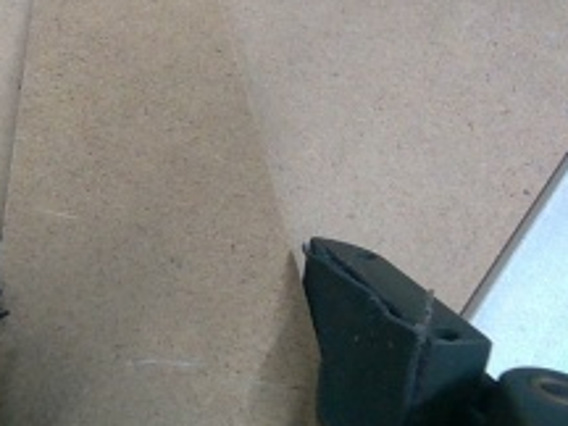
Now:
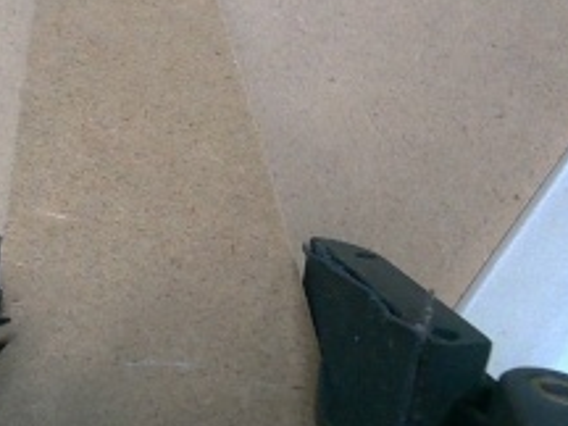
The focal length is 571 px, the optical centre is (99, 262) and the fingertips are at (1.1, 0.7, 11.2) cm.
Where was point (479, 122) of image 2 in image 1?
[485, 117]
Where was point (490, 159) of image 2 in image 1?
[498, 153]
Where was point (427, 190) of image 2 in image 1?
[435, 185]
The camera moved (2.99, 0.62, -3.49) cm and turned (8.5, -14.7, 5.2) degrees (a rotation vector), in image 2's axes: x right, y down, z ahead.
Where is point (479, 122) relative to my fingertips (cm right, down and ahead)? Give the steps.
Match in image 1: (485, 117)
Lens distortion: small
With the camera's turn undone = (485, 117) rotated by (-8.5, 14.7, -5.2) degrees = (713, 132)
Disparity in x = 713 - 479 = 234 px
Pixels from centre = 713 - 99 = 614 px
Depth = (focal length × move right - pixels from centre × move ahead) / disparity = (571 × 2.99 - 614 × (-3.49)) / 234 = (1707.29 - (-2142.86)) / 234 = 3850.15 / 234 = 16.5 cm
Right of the camera = (x - centre x) × depth / focal length = (479 - 99) × 16.5 / 571 = 11.0 cm
Down from the camera = (y - centre y) × depth / focal length = (122 - 262) × 16.5 / 571 = -4.0 cm
Offset = (right, down, depth) - fingertips = (11.0, -4.0, 16.5) - (1.1, 0.7, 11.2) = (9.9, -4.7, 5.3) cm
Is that point where the fingertips would close? no
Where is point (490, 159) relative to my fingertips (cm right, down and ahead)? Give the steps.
Match in image 1: (498, 153)
Lens distortion: small
With the camera's turn undone = (498, 153) rotated by (-8.5, 14.7, -5.2) degrees = (743, 171)
Disparity in x = 743 - 490 = 253 px
Pixels from centre = 743 - 99 = 644 px
Depth = (focal length × move right - pixels from centre × move ahead) / disparity = (571 × 2.99 - 644 × (-3.49)) / 253 = (1707.29 - (-2247.56)) / 253 = 3954.85 / 253 = 15.6 cm
Right of the camera ≈ 10.8 cm
Down from the camera ≈ -2.9 cm
Offset = (right, down, depth) - fingertips = (10.8, -2.9, 15.6) - (1.1, 0.7, 11.2) = (9.7, -3.6, 4.4) cm
Is that point where the fingertips would close? no
